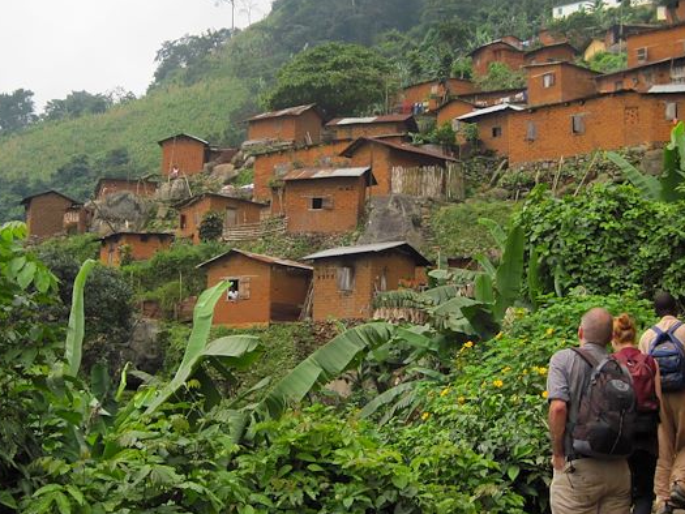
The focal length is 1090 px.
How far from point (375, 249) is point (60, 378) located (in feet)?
95.0

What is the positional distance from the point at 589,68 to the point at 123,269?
2479 centimetres

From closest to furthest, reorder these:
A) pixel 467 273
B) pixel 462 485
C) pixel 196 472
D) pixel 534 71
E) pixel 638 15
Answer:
pixel 196 472
pixel 462 485
pixel 467 273
pixel 534 71
pixel 638 15

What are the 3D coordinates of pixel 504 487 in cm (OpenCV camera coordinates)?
(137, 195, 926)

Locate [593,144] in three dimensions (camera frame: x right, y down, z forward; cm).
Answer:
(966, -435, 4240)

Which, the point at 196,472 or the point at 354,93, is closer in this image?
the point at 196,472

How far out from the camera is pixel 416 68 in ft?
205

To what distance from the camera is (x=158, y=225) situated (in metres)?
50.6

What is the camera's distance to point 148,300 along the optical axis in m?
40.4

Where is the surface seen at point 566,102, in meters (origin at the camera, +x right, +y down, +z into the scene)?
(8.82, -6.08, 43.20)

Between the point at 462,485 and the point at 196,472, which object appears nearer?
the point at 196,472

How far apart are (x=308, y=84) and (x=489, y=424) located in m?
48.5

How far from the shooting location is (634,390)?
21.7 feet

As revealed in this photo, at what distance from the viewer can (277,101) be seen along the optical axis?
5912cm

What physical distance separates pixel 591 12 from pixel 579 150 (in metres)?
31.7

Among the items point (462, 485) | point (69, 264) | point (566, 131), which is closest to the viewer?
point (462, 485)

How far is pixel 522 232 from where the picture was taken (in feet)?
52.8

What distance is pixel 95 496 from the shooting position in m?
6.89

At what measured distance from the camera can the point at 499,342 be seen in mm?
13041

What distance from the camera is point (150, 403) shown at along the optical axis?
10.7 metres

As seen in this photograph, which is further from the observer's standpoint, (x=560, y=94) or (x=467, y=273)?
(x=560, y=94)

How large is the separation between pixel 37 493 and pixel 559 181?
1445 inches

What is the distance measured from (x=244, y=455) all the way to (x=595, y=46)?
191ft
